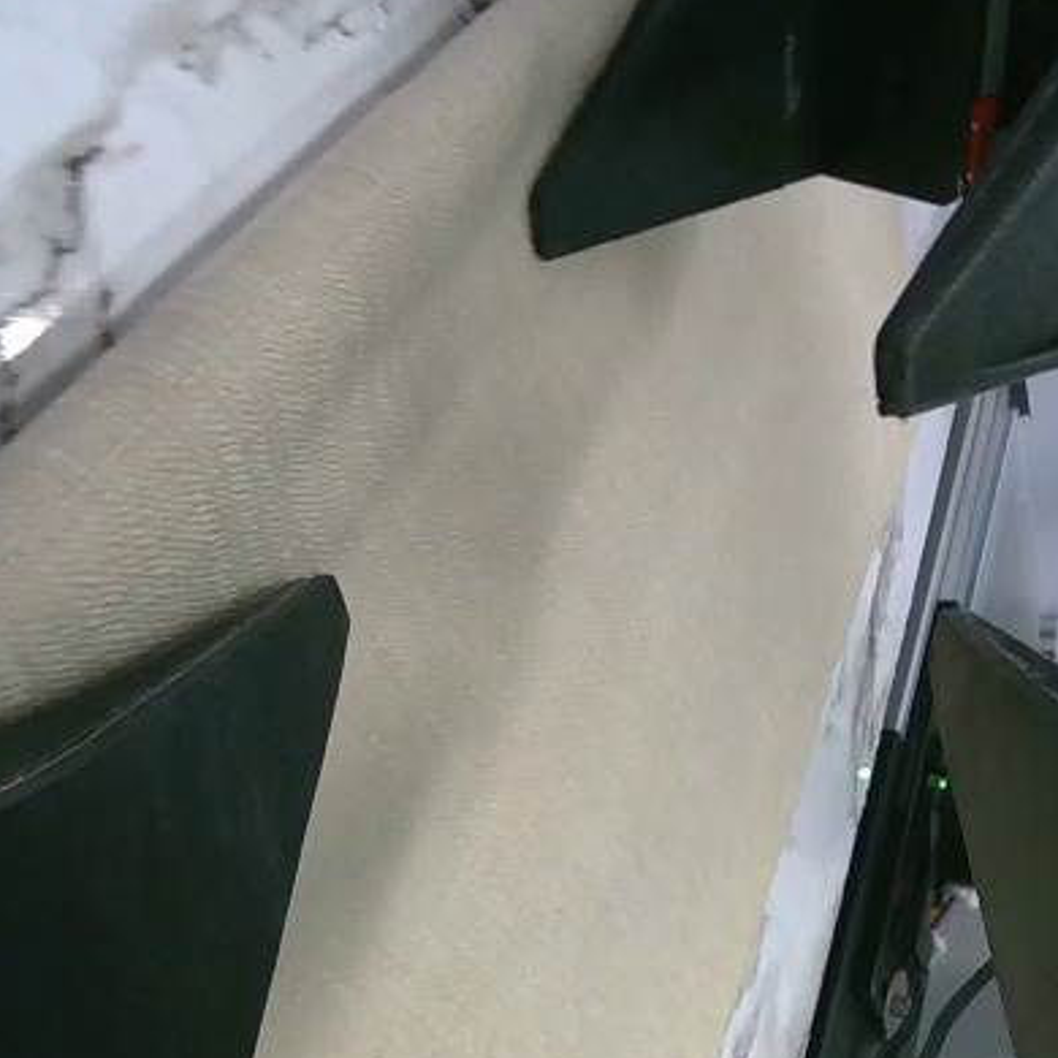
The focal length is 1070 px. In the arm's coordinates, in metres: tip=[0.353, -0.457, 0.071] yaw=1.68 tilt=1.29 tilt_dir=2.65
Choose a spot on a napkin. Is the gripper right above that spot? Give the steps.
Napkin: pixel (484, 571)
Where the gripper would land: (381, 625)
Offset right in the image: about 0.026 m
Offset up in the image: about 0.008 m
Image right, in the arm's axes = (cos(yaw), sin(yaw)) = (cos(1.68), sin(1.68)) = (-0.109, 0.994)
Image up, in the arm's axes = (-sin(yaw), cos(yaw)) = (-0.994, -0.109)
Move = offset right * image right + offset up * image up = 0.026 * (-0.109, 0.994) + 0.008 * (-0.994, -0.109) = (-0.011, 0.025) m
Target = tip + move = (0.353, -0.457) + (-0.011, 0.025) = (0.342, -0.432) m
Distance to move = sqrt((-0.011)^2 + 0.025^2) = 0.027 m
Lined up (within 0.02 m)? 0.027 >= 0.02, so no
